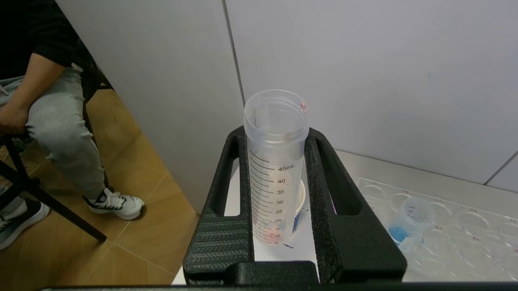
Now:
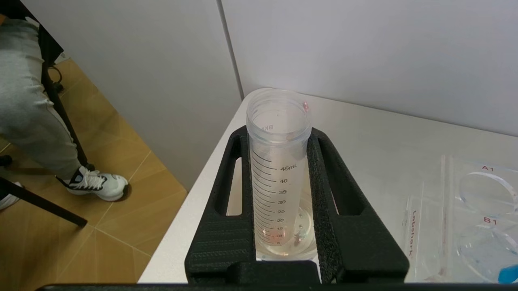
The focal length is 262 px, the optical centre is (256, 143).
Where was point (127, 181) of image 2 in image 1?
[143, 202]
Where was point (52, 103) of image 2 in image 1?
[92, 135]
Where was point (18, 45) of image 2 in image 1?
[69, 88]
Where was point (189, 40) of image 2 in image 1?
[217, 103]
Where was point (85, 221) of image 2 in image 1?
[105, 237]
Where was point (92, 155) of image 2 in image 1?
[112, 179]
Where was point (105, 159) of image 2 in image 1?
[123, 182]
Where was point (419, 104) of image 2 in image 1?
[356, 149]
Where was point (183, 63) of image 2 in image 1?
[210, 115]
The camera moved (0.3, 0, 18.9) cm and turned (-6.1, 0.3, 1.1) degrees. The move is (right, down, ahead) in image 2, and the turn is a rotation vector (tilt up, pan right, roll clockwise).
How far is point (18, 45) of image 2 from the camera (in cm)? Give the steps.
Same point in image 1: (69, 88)
Lens distortion: small
Without the rotation = (69, 88) rotated by (6.1, -0.3, -1.1) degrees = (60, 62)
Parallax in x = 60 - 18 = 42 px
Pixels from centre = 60 - 256 = -196 px
Depth = (focal length × move right - pixels from centre × move ahead) / parallax = (262 × 0.3 - (-196) × 18.9) / 42 = (78.6 - (-3704.4)) / 42 = 3783 / 42 = 90.1 cm
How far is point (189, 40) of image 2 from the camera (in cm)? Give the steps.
Same point in image 1: (217, 103)
Lens distortion: small
Without the rotation = (217, 103) rotated by (6.1, -0.3, -1.1) degrees = (214, 75)
Parallax in y = 75 - 40 = 35 px
Pixels from centre = 75 - 143 = -68 px
Depth = (focal length × move down - pixels from centre × move ahead) / parallax = (262 × 0 - (-68) × 18.9) / 35 = (0 - (-1285.2)) / 35 = 1285.2 / 35 = 36.7 cm
